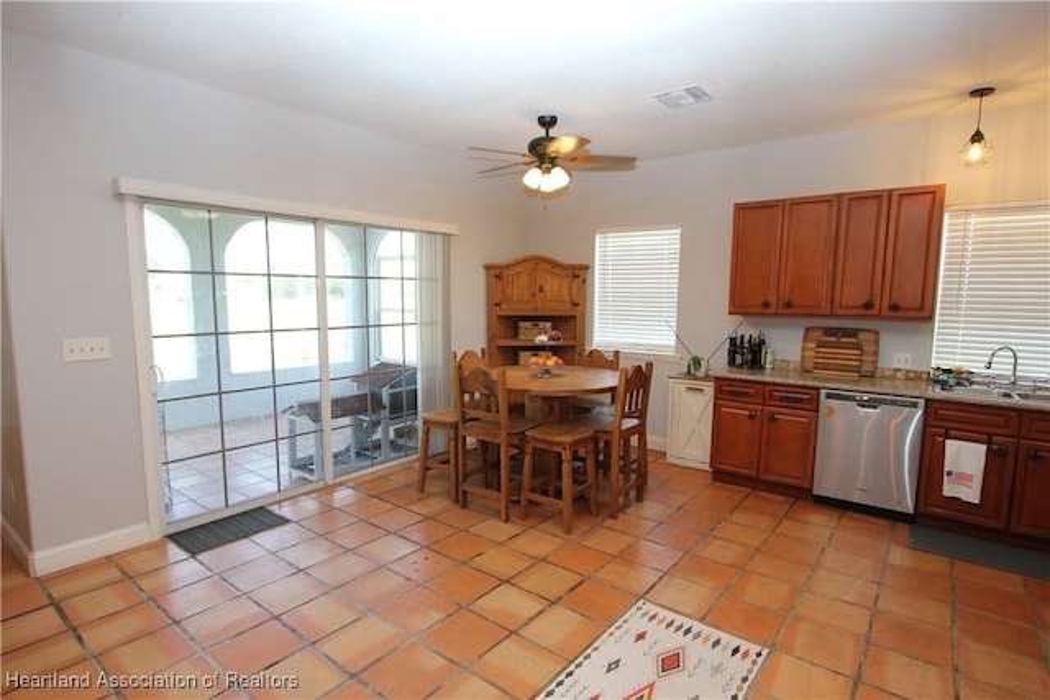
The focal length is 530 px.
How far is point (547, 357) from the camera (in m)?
3.972
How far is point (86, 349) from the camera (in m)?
2.846
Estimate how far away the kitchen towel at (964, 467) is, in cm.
319.7
